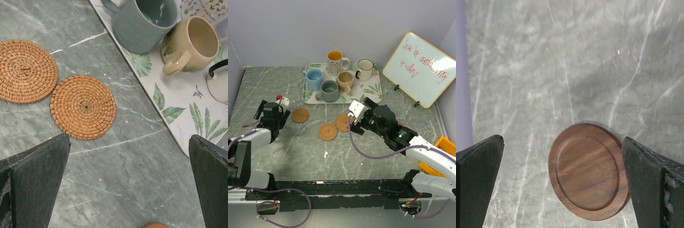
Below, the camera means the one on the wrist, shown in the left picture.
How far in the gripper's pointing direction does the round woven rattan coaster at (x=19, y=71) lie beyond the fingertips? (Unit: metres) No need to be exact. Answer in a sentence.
To be level with the round woven rattan coaster at (x=19, y=71), the gripper must still advance 0.15 metres.
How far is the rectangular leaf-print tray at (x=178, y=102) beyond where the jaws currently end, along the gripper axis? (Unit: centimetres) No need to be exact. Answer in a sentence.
The remaining forward travel before the fingers are even with the rectangular leaf-print tray at (x=178, y=102) is 22 centimetres.
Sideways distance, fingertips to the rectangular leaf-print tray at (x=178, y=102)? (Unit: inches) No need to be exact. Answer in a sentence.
The left/right displacement of the rectangular leaf-print tray at (x=178, y=102) relative to the tool tip is 4 inches right.
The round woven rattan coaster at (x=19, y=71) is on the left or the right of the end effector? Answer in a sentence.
To grasp the round woven rattan coaster at (x=19, y=71), the jaws have to slide left.
